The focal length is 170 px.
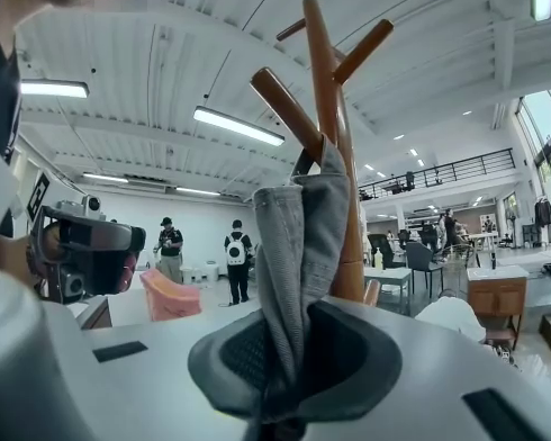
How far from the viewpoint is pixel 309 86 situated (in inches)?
68.80

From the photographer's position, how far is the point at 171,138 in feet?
8.888

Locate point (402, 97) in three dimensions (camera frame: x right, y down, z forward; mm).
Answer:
(1796, -1830, 1700)

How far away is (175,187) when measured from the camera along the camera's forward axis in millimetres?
4824

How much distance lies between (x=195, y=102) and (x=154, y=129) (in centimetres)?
108.1

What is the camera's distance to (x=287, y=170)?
13.736 ft

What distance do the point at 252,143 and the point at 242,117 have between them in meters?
0.847

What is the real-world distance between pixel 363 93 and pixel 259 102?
59.17 inches

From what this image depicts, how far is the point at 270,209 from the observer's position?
8.8 centimetres

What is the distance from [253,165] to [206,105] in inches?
75.04

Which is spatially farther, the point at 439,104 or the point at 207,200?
the point at 207,200

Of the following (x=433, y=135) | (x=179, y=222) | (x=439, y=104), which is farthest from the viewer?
(x=179, y=222)

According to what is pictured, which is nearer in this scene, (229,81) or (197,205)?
(229,81)

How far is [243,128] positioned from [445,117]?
3.144 metres

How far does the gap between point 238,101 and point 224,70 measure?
565mm

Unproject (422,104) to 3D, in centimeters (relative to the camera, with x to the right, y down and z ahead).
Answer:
(227.1, -187.5, 172.9)

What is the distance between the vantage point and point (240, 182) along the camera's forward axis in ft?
16.729

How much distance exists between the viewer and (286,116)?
0.410ft

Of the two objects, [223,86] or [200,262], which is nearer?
[223,86]

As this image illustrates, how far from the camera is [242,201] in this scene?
5600 millimetres

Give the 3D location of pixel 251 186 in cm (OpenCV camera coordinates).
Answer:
(-75.3, -104.4, 517.2)

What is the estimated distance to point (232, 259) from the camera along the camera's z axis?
10.367 feet

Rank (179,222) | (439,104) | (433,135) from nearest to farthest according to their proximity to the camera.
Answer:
1. (439,104)
2. (433,135)
3. (179,222)
